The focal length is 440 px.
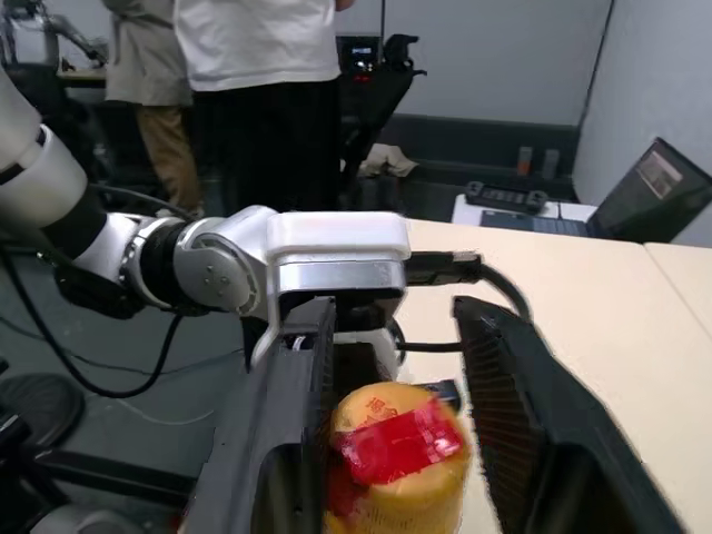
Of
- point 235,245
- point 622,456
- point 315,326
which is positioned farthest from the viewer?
point 235,245

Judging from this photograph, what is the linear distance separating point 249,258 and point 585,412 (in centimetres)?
19.5

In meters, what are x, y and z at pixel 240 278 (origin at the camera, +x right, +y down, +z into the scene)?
(-0.061, 0.005, 0.241)

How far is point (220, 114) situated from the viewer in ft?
2.96

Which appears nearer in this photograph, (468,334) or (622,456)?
(622,456)

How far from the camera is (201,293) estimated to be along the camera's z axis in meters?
0.27

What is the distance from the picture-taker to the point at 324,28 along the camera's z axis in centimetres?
88.2

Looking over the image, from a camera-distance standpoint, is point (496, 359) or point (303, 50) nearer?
point (496, 359)

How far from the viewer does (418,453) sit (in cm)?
8.4

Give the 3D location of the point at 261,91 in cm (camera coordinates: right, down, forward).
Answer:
(-18.2, -36.2, 88.4)

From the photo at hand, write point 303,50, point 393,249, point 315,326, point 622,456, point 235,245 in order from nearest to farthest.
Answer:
point 622,456, point 315,326, point 393,249, point 235,245, point 303,50

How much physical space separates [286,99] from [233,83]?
11.1 cm

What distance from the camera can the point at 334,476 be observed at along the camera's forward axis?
8.6 centimetres

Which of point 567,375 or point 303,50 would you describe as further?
point 303,50

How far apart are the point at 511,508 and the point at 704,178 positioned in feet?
2.90

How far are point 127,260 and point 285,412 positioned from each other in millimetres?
262

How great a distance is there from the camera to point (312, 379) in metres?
0.07

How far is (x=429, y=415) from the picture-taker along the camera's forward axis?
0.09m

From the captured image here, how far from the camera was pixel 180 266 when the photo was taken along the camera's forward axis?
0.860 ft

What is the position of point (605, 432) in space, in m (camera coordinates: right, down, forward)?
(0.036, 0.023, 0.062)

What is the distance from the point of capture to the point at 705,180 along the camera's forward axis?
2.355ft

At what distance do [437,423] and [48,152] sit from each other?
267 millimetres

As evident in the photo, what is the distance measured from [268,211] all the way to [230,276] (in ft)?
0.14
